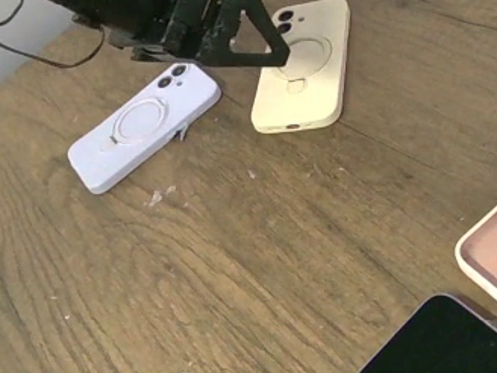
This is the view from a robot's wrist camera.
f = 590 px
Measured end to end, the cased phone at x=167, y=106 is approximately 15.0cm.
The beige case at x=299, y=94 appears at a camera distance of 49.6cm.
